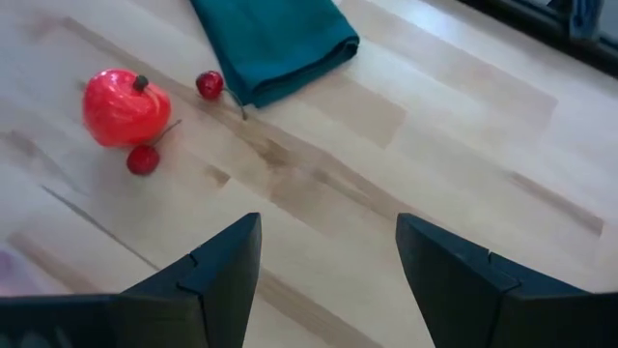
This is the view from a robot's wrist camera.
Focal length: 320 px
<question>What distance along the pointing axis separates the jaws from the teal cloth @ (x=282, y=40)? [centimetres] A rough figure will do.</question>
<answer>21 cm</answer>
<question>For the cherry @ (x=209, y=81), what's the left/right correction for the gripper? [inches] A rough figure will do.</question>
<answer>left by 4 in</answer>
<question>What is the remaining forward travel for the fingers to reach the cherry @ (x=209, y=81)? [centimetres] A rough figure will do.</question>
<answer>17 cm</answer>
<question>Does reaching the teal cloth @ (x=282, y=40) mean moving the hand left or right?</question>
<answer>left</answer>
